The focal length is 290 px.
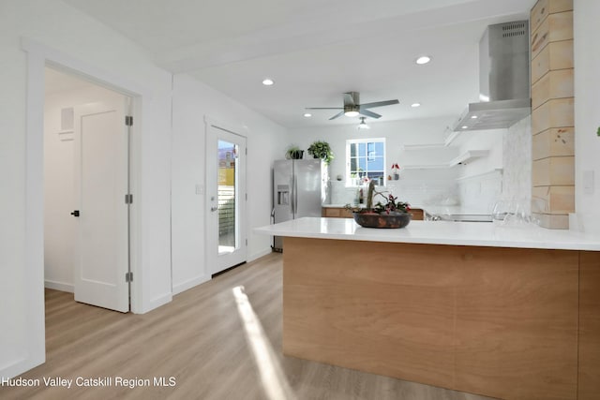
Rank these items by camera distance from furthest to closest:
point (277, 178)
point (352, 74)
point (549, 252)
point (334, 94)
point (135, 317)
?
point (277, 178) → point (334, 94) → point (352, 74) → point (135, 317) → point (549, 252)

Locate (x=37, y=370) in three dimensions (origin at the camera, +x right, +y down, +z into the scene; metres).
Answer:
(-1.71, 1.11, 1.90)

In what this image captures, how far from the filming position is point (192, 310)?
113 inches

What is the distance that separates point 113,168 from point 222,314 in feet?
5.86

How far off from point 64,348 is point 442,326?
2640 millimetres

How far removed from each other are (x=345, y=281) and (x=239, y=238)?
9.91 ft

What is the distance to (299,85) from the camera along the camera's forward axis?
12.4 feet

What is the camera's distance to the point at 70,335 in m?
2.36

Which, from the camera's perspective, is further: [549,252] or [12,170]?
[12,170]

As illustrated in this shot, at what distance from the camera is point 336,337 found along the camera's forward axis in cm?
192

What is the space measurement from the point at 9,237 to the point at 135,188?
106 cm

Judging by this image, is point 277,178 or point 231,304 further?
point 277,178

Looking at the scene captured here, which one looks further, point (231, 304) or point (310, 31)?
point (231, 304)

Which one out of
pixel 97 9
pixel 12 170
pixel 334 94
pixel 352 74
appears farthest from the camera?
pixel 334 94

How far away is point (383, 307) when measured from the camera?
1.81 m

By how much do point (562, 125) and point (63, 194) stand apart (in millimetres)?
4819

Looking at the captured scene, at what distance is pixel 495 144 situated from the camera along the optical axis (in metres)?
3.49

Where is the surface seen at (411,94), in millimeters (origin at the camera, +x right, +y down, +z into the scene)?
(1559, -1487, 4105)

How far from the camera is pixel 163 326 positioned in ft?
8.29

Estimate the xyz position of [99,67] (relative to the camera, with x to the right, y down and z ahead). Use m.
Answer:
(-1.65, -1.09, 2.41)

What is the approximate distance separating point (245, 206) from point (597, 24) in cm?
419

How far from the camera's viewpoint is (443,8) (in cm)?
202

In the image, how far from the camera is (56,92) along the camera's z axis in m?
3.44
